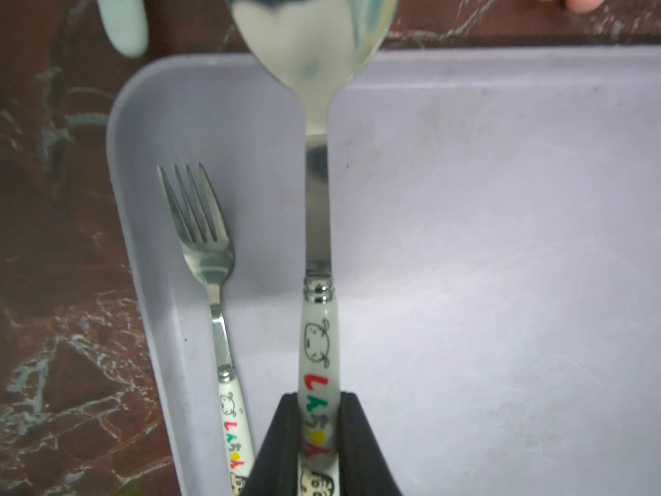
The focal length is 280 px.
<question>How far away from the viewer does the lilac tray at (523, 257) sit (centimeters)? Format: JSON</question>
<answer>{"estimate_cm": 14.6}</answer>
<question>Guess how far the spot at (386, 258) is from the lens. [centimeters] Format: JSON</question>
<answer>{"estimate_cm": 13.8}</answer>
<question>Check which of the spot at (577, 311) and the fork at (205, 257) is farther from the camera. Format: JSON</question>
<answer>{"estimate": "spot at (577, 311)"}</answer>
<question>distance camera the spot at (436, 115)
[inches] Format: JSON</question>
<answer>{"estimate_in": 4.8}</answer>
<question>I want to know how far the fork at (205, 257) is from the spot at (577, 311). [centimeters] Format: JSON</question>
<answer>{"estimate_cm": 19.7}</answer>
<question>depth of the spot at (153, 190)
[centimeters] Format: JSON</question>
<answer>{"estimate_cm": 11.6}</answer>
